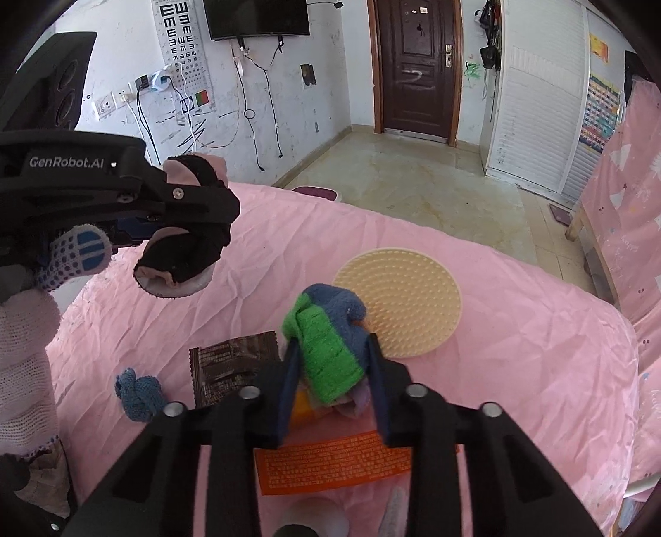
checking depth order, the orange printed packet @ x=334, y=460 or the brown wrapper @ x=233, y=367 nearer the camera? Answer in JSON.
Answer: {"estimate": "orange printed packet"}
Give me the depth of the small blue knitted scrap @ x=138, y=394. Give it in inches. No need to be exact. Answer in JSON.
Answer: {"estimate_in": 4}
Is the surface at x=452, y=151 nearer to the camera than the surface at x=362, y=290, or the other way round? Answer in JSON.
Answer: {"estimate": "surface at x=362, y=290"}
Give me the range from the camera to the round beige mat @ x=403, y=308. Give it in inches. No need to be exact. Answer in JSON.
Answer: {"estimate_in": 5}
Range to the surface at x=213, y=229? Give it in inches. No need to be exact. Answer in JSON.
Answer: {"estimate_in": 4}
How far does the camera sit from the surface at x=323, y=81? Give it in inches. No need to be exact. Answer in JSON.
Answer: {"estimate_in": 67}
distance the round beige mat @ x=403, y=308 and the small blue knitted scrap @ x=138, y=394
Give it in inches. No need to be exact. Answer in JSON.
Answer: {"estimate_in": 6}
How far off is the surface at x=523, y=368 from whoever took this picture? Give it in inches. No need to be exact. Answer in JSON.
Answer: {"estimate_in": 5}
